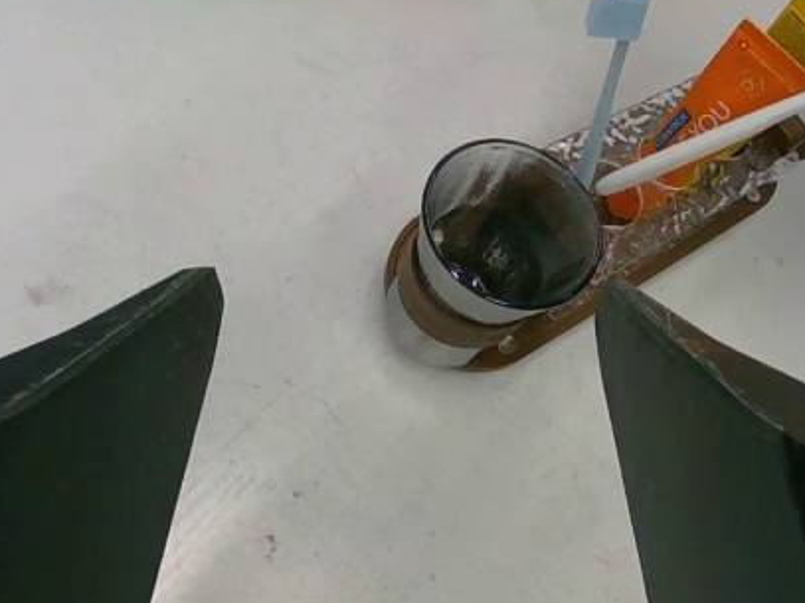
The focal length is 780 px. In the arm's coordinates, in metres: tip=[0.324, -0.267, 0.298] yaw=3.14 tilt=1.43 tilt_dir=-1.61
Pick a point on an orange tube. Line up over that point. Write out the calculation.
Orange tube: pixel (748, 74)
Spot straight below the gripper: (279, 516)
Offset right in the image ≈ 0.185 m
Offset up in the image ≈ 0.179 m
Image right, in the arm's axes = (cos(yaw), sin(yaw)) = (cos(3.14), sin(3.14)) = (-1.000, 0.002)
Image up, in the arm's axes = (-sin(yaw), cos(yaw)) = (-0.002, -1.000)
Move = offset right · image right + offset up · image up = 0.185 · (-1.000, 0.002) + 0.179 · (-0.002, -1.000) = (-0.185, -0.179) m
Target = tip + move = (0.324, -0.267) + (-0.185, -0.179) = (0.139, -0.446) m
Distance to move = √((-0.185)² + (-0.179)²) = 0.257 m
Lined up before moving (within 0.02 m)? 0.257 ≥ 0.02, so no
